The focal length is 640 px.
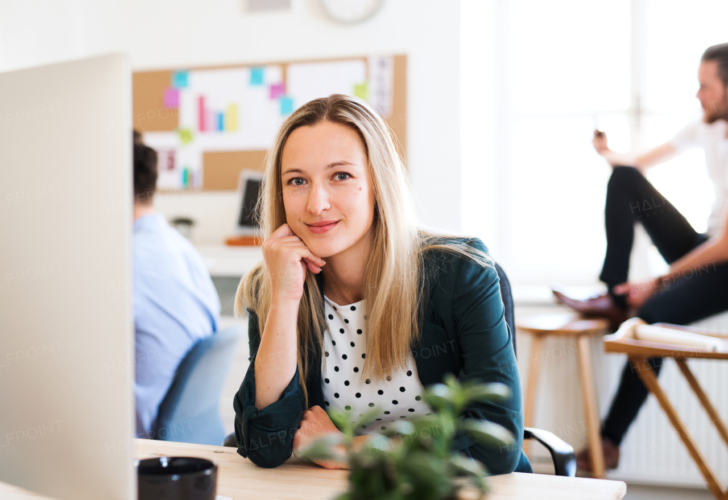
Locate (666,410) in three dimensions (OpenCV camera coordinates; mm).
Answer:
(950, 503, 1997)

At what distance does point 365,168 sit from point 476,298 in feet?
1.04

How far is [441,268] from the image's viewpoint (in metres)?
1.14

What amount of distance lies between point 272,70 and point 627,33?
1678mm

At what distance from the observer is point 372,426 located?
1.12m

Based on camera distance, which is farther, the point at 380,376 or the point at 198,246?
the point at 198,246

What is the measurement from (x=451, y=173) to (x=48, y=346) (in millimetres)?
2380

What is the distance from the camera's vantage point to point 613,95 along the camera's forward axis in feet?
9.86

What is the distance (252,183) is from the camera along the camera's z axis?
3.06 meters

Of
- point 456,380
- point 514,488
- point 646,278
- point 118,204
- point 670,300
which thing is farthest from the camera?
point 646,278

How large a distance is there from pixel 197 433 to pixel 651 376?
1368 millimetres

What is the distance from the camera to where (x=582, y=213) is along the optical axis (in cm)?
307

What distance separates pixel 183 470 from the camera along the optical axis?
637 millimetres

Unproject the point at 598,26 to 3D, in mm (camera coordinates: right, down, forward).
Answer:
(1102, -1053, 2998)

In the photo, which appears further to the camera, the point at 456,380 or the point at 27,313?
the point at 456,380

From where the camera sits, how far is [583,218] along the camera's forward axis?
3070 millimetres

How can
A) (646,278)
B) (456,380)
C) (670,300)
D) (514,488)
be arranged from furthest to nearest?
(646,278), (670,300), (456,380), (514,488)

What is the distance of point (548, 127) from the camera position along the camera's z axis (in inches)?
122

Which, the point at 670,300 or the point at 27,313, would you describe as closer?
the point at 27,313

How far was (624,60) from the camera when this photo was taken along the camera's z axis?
2986mm

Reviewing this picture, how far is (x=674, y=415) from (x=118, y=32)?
307cm

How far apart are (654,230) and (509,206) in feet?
2.63

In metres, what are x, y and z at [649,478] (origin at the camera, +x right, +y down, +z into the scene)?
(1.18, 0.95, 2.64)
